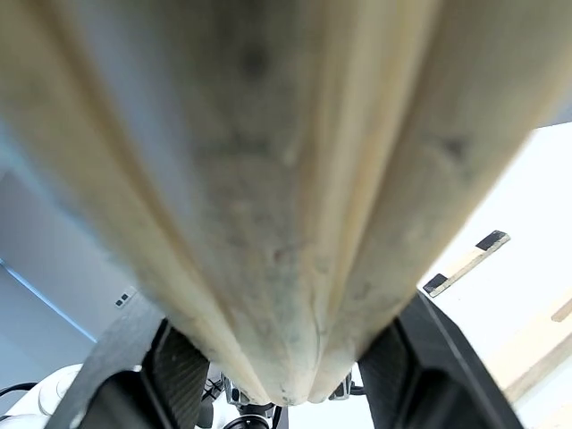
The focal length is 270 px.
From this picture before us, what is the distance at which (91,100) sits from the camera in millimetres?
37

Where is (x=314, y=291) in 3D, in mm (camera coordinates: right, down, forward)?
(6, 13, 56)

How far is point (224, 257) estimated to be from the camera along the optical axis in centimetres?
5.0

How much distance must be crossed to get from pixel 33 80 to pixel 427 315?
0.268 ft

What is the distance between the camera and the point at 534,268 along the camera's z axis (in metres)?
0.334

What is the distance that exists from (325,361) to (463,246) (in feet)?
1.576

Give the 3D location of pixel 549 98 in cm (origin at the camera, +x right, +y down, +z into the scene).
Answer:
(3.6, -1.8, 3.6)

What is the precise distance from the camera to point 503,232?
40.1 cm

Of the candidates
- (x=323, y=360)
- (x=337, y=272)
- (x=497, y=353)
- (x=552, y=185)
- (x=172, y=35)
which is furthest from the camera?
(x=552, y=185)

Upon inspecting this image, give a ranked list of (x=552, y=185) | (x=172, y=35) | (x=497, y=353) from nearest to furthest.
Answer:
1. (x=172, y=35)
2. (x=497, y=353)
3. (x=552, y=185)

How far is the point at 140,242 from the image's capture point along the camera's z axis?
48 mm

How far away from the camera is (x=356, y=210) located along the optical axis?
0.045 m

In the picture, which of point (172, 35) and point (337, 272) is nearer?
point (172, 35)

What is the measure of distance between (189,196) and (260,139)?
0.048 ft

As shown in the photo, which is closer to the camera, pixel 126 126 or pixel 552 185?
pixel 126 126

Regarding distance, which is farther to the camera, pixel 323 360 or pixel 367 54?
pixel 323 360

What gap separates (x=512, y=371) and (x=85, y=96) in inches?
14.54

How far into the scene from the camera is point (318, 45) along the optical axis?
0.106 feet

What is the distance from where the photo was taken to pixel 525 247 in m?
0.366

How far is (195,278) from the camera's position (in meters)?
0.055

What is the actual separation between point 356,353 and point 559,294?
0.327 metres

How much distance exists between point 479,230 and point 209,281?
0.528m

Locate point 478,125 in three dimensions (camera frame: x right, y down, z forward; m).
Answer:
(0.027, -0.014, 0.037)
